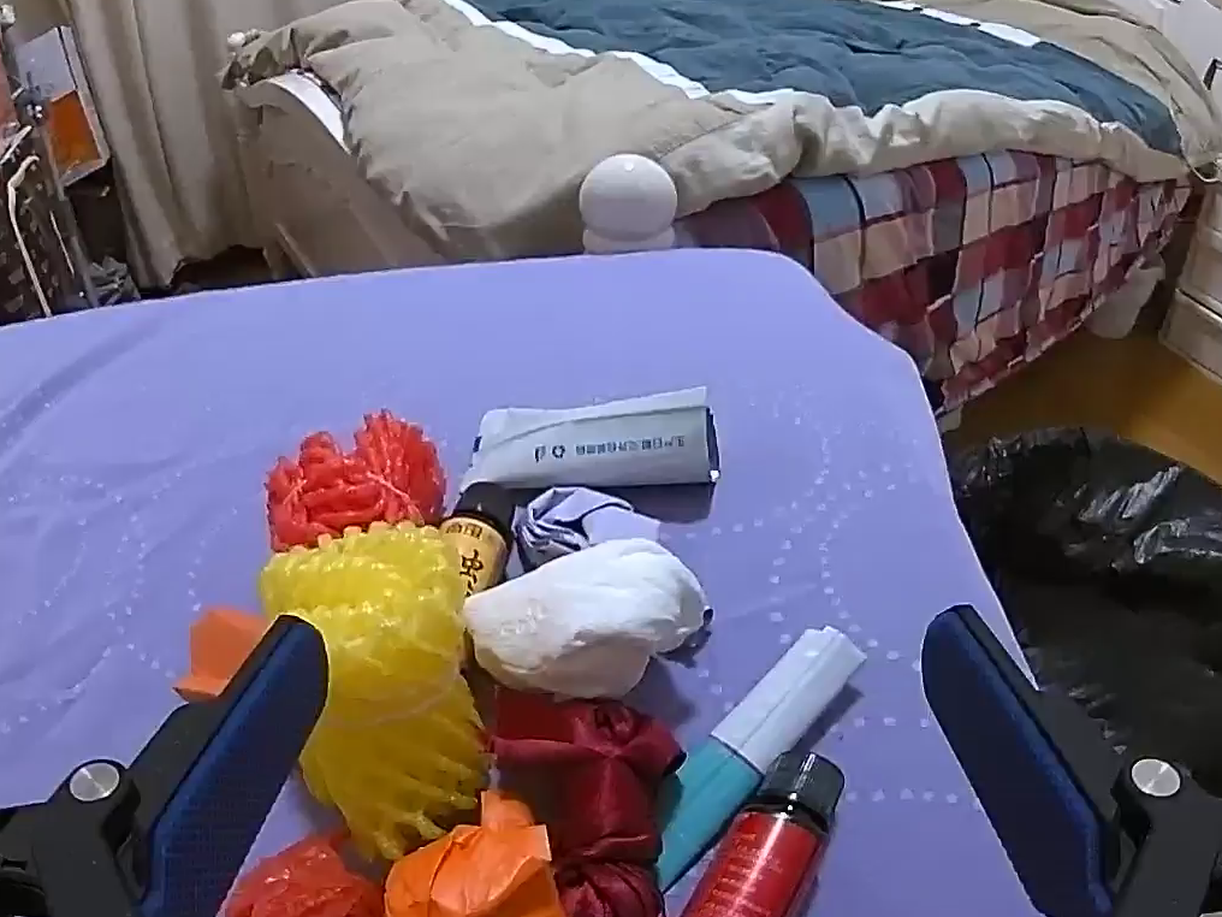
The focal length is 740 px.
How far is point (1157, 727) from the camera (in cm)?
32.9
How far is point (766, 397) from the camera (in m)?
0.307
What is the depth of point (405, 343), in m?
0.352
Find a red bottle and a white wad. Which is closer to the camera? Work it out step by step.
Red bottle: at (739, 891), depth ≈ 13.5 cm
White wad: at (582, 614), depth ≈ 17.3 cm
Compare the depths: 13.5 < 17.3
Answer: red bottle
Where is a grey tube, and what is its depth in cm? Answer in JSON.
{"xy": [599, 438], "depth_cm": 25.6}
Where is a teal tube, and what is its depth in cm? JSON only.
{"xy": [761, 728], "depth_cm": 17.8}
